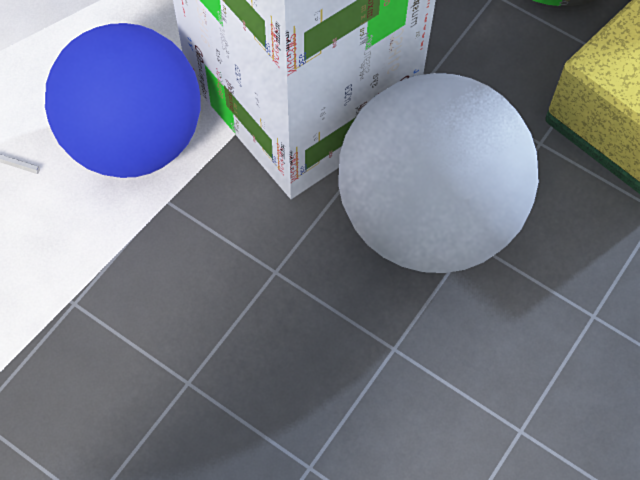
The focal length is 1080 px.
Operator: distance the spot at pixel column 111, row 467 and the ball at column 438, row 173
Robot: 14.9 cm
Operator: Need depth of the ball at column 438, row 173 from the camera.
Robot: 34.7 cm
Operator: distance from camera to the spot at pixel column 111, row 467?
Robot: 37.0 cm
Operator: Which one is deeper in the image, the spot at pixel column 388, row 111 or the spot at pixel column 107, row 8?
Robot: the spot at pixel column 107, row 8
Operator: please estimate depth for the spot at pixel column 297, row 172
Robot: 40.0 cm
Operator: Estimate the distance between the camera and the spot at pixel column 303, row 458.
Robot: 37.2 cm
Operator: Could you estimate how far the spot at pixel column 372, row 223 is from the camera?
Robot: 36.3 cm
Operator: If I'm looking through this camera, how far away is the spot at pixel column 403, row 16?
Robot: 36.1 cm
